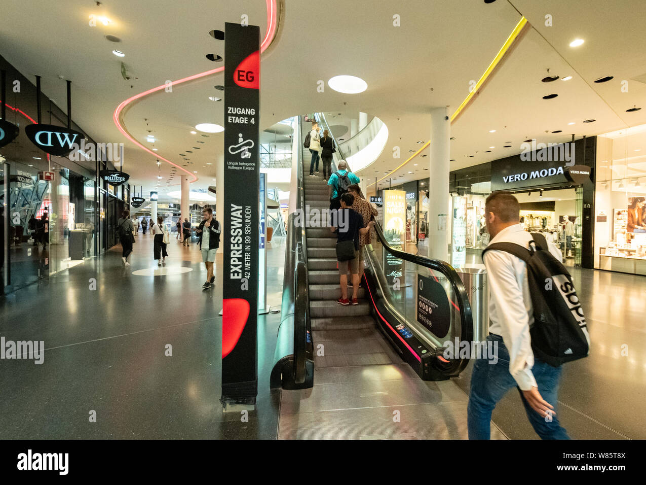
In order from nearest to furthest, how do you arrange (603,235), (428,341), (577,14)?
(428,341)
(577,14)
(603,235)

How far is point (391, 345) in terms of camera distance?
12.9ft

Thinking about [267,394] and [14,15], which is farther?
[14,15]

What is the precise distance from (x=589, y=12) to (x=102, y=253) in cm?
1709

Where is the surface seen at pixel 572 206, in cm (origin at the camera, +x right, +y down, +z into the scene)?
(1253, -179, 1553)

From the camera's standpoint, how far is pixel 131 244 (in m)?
10.1

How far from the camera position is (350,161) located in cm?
1826

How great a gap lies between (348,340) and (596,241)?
12.2 metres

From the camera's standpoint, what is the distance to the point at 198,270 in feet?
31.8

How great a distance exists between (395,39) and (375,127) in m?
9.53

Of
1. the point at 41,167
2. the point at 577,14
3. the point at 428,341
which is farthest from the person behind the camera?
the point at 41,167

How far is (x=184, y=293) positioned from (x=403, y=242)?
19.4ft

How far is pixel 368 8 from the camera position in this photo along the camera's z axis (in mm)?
4359

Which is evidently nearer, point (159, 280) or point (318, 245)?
point (318, 245)

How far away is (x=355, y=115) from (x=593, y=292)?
14.8 m

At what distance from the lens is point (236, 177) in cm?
258

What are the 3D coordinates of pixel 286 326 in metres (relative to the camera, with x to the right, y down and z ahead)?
(-0.42, 0.94, 3.46)

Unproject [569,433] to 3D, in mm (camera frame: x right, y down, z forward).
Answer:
(1824, 1410, 2288)

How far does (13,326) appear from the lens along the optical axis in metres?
4.35

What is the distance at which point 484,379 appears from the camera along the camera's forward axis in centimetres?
171

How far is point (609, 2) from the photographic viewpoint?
13.0 feet

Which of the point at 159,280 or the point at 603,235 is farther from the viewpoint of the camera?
the point at 603,235

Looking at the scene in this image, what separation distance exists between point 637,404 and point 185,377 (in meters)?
4.14
